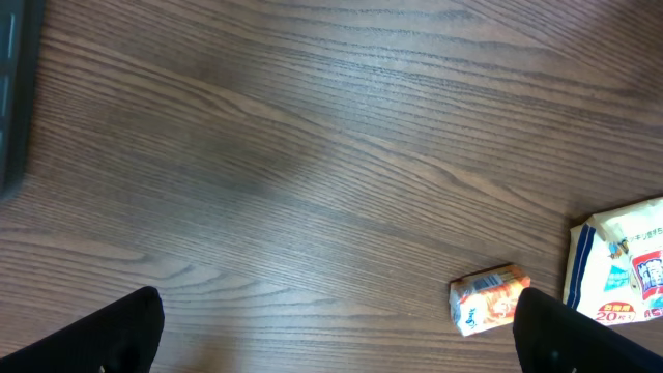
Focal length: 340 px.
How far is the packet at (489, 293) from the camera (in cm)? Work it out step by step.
Physical size ≈ 5.5 cm
Opposite edges: (483, 272), (498, 325)
Size in pixels = √((498 − 483)² + (325 − 272)²) = 55 px
Distance from the camera = focal length × physical size ÷ size in pixels = 340 × 5.5 ÷ 55 = 34.0 cm
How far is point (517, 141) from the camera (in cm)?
30.7
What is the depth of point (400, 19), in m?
0.263
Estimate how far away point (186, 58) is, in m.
0.255
